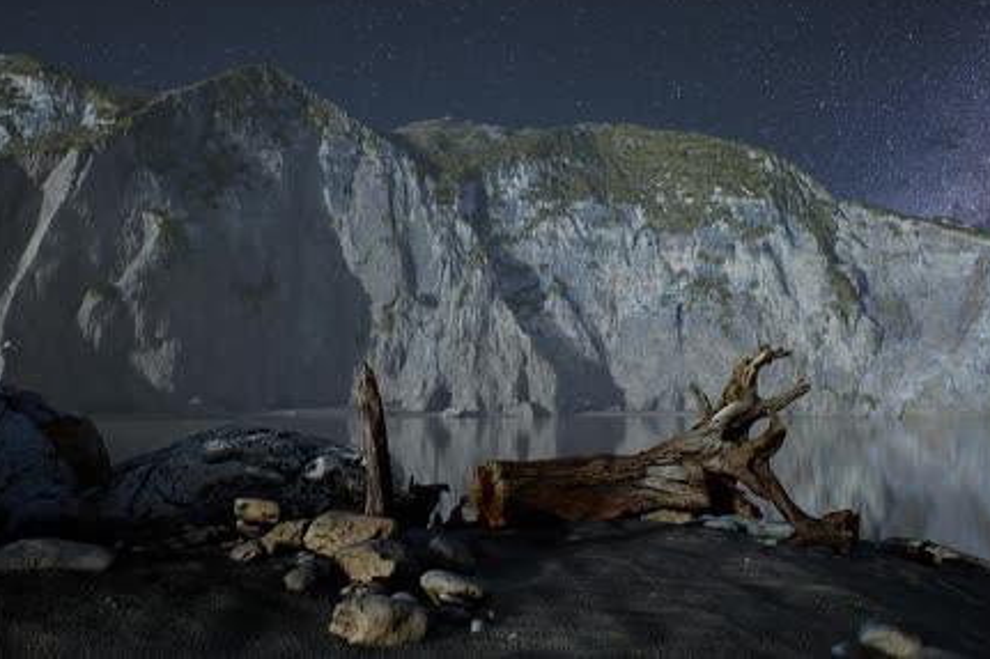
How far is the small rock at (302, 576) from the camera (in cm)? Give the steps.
Edges: (319, 558), (290, 591)
True span ≈ 34.5 cm
Span in the image = √((319 - 290)² + (591 - 558)²) = 44 px
Focal length ≈ 690 px
Distance from the camera = focal length × true span / span in the image = 690 × 34.5 / 44 = 541.0 cm
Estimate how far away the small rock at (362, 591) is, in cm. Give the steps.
Edges: (339, 593), (384, 588)
True span ≈ 33.6 cm
Span in the image = √((384 - 339)² + (593 - 588)²) = 45 px
Distance from the camera = focal length × true span / span in the image = 690 × 33.6 / 45 = 515.2 cm
